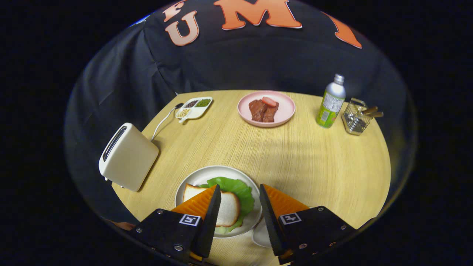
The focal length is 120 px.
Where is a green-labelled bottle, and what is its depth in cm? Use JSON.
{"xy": [330, 101], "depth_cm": 25.0}
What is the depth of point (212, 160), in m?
0.33
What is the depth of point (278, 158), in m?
0.29
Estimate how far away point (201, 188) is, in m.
0.24
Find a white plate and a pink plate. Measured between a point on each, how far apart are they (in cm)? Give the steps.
White plate: pixel (192, 177), depth ≈ 27.1 cm
Pink plate: pixel (285, 111), depth ≈ 40.6 cm
Gap in the image plane ≈ 36.0 cm
Depth gap = 40.6 − 27.1 = 13.5 cm
Total distance = √(gap in the image plane² + depth gap²) = √(36.0² + 13.5²) = 38.4 cm
